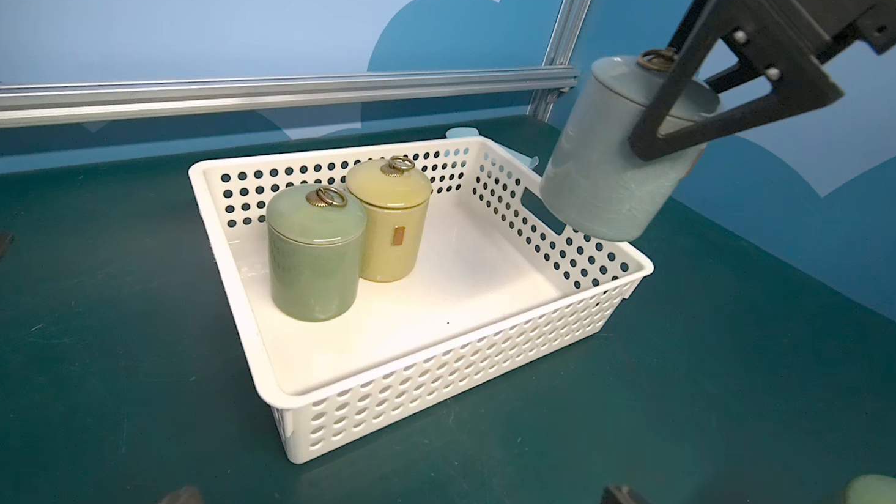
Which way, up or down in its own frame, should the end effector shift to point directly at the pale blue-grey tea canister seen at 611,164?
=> Move the gripper up.
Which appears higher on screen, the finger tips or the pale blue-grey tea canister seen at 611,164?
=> The pale blue-grey tea canister seen at 611,164 is higher in the image.
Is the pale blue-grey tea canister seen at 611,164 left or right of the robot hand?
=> Right.
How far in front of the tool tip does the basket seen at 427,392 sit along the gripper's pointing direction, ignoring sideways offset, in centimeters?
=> Around 15.6 centimeters forward.
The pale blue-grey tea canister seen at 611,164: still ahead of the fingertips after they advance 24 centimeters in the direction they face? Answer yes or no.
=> No.
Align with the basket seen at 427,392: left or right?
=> The answer is right.
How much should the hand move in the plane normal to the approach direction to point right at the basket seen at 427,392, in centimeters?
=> It's 1.7 centimeters right and 11.7 centimeters down.
